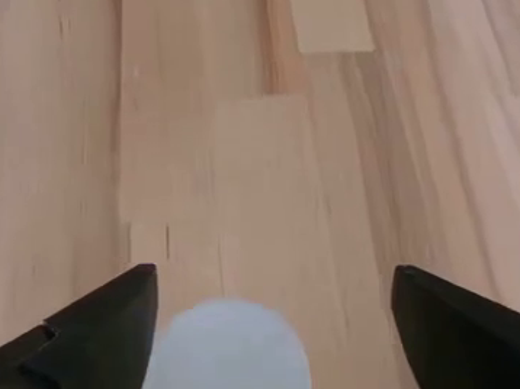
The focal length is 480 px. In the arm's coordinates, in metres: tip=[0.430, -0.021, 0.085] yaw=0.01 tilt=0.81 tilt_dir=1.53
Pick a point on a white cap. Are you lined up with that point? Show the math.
White cap: at (227, 376)
Going straight down, the gripper lands at: (270, 307)
Gap right in the image: about -0.011 m
Gap up in the image: about -0.018 m
Image right, in the arm's axes = (cos(yaw), sin(yaw)) = (cos(0.01), sin(0.01)) = (1.000, 0.010)
Image up, in the arm's axes = (-sin(yaw), cos(yaw)) = (-0.010, 1.000)
Move = gap right * image right + gap up * image up = -0.011 * (1.000, 0.010) + (-0.018) * (-0.010, 1.000) = (-0.011, -0.018) m
Target = tip + move = (0.430, -0.021) + (-0.011, -0.018) = (0.419, -0.039) m
Distance to move = sqrt((-0.011)^2 + (-0.018)^2) = 0.021 m
Lined up (within 0.02 m)? 0.021 >= 0.02, so no
